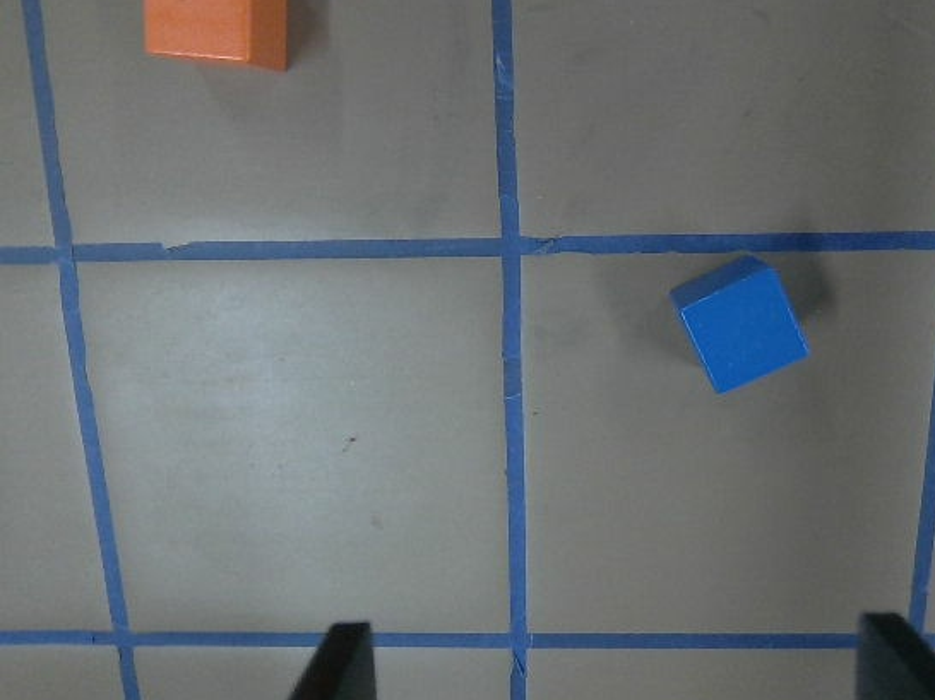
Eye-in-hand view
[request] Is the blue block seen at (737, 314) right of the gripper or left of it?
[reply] right
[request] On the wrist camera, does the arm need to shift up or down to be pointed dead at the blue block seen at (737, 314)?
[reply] up
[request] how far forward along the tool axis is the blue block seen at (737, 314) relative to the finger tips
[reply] 23.2 cm
